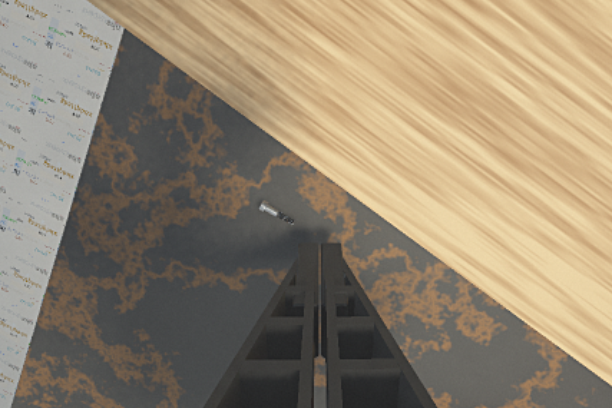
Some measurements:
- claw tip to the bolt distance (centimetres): 3
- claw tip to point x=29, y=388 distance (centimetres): 19
